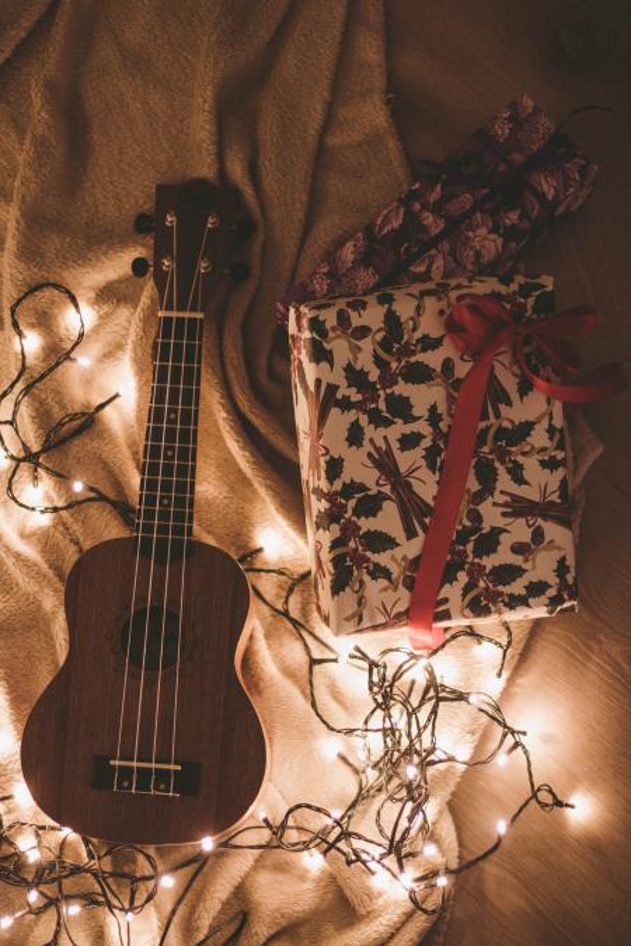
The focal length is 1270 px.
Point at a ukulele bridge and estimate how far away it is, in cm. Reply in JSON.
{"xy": [146, 777], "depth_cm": 99.4}
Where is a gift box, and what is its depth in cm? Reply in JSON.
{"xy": [401, 456], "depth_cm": 97.2}
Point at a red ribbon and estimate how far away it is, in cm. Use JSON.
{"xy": [484, 344], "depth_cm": 95.8}
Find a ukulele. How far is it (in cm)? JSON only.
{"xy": [156, 601], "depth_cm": 101.2}
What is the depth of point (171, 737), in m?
1.001
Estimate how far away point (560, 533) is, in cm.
98.3
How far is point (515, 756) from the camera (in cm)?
109.7
